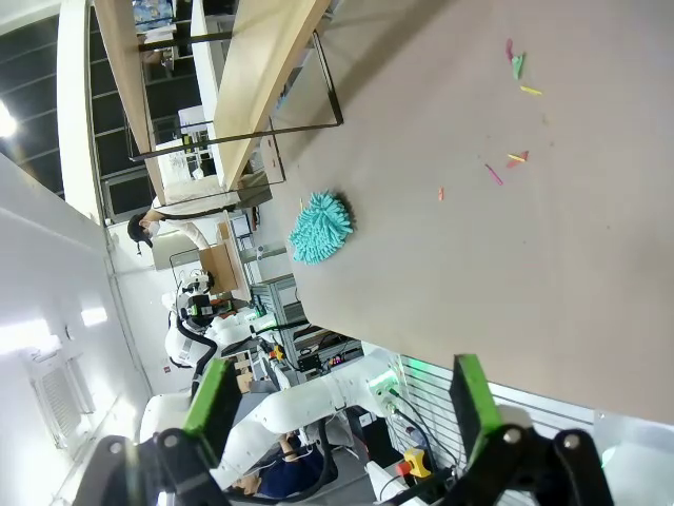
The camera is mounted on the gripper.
Camera-to-point at (x=616, y=241) range (centimeters)? Answer: 25.8 cm
The point at (x=296, y=160) or the point at (x=432, y=146): which one is farther away from the camera? Answer: the point at (x=296, y=160)
So how far away from us is the point at (x=145, y=314) in this picture (centimeters)? Answer: 442.7 cm
